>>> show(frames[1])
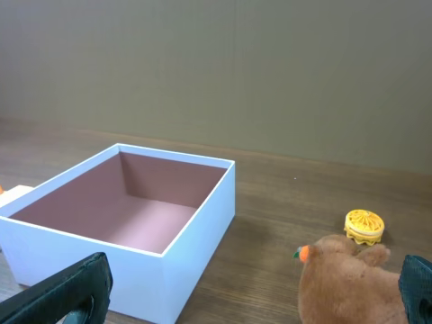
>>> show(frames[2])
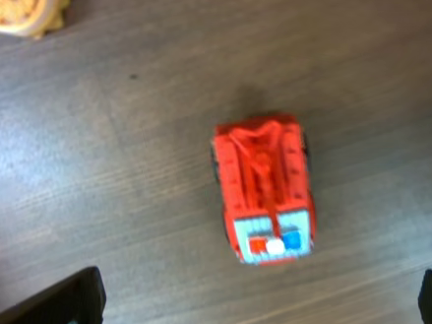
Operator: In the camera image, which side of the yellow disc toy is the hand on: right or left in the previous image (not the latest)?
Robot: Left.
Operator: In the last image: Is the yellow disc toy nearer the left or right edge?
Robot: Left.
